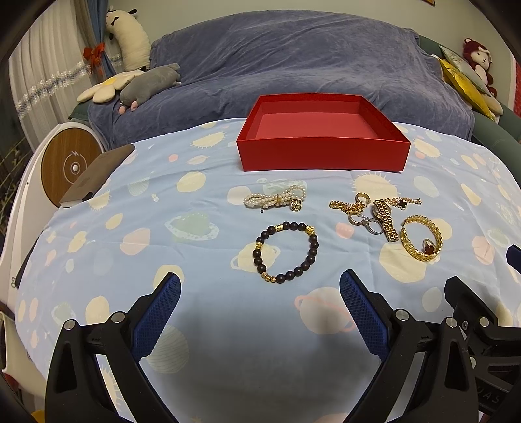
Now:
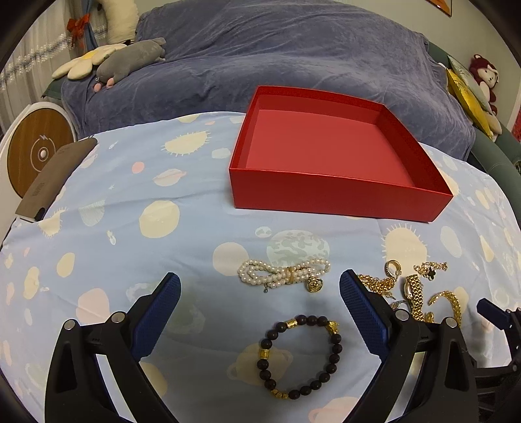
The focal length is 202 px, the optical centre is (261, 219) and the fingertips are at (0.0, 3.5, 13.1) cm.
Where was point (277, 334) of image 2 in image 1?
[268, 235]
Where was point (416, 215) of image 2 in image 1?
[383, 164]
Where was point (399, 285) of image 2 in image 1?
[369, 210]
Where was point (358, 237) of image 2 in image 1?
[331, 179]
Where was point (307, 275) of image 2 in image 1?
[289, 197]
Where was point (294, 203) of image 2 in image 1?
[286, 163]
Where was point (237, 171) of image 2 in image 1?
[242, 142]
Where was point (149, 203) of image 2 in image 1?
[184, 174]
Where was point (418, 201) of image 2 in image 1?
[382, 151]
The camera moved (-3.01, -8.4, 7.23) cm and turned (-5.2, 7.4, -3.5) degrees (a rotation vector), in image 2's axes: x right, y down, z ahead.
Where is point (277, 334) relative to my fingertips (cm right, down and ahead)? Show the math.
In image 1: (268, 235)
Lens distortion: too large to triangulate
Depth ≈ 12.4 cm
Right of the camera ≈ 1.1 cm
Down from the camera ≈ 8.1 cm
From the fingertips = (right, down, depth) - fingertips = (1.1, 8.1, 12.4) - (0.0, 3.5, 13.1) = (1.1, 4.6, -0.7) cm
Between the fingers? no
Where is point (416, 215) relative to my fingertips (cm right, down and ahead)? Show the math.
In image 1: (383, 164)
Lens distortion: too large to triangulate
Depth ≈ 17.7 cm
Right of the camera ≈ 17.3 cm
Down from the camera ≈ -0.4 cm
From the fingertips = (right, down, depth) - fingertips = (17.3, -0.4, 17.7) - (0.0, 3.5, 13.1) = (17.3, -3.9, 4.6) cm
Between the fingers? no
